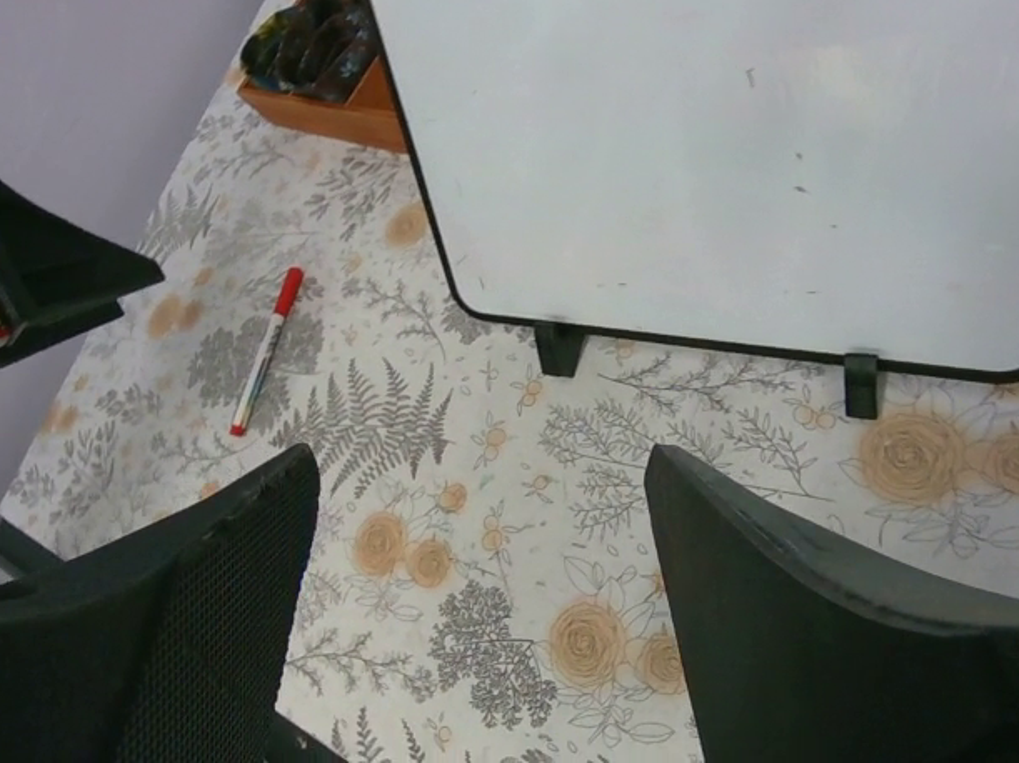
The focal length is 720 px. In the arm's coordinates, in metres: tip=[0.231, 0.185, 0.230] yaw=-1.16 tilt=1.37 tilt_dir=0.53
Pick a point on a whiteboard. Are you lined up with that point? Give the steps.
Whiteboard: pixel (749, 154)
Where the gripper would land if lowered straight down: (745, 606)
Offset right in the picture ≈ 0.051 m
Offset up in the picture ≈ 0.158 m
Picture right, in the arm's axes = (cos(yaw), sin(yaw)) = (cos(-1.16), sin(-1.16)) = (0.399, -0.917)
Picture up, in the arm's axes = (-sin(yaw), cos(yaw)) = (0.917, 0.399)
Move = offset right · picture right + offset up · picture up = 0.051 · (0.399, -0.917) + 0.158 · (0.917, 0.399) = (0.165, 0.016) m
Goal = tip + move = (0.231, 0.185) + (0.165, 0.016) = (0.396, 0.201) m
Length of the move = √(0.165² + 0.016²) = 0.166 m
Lined up (within 0.02 m)? 0.166 ≥ 0.02, so no
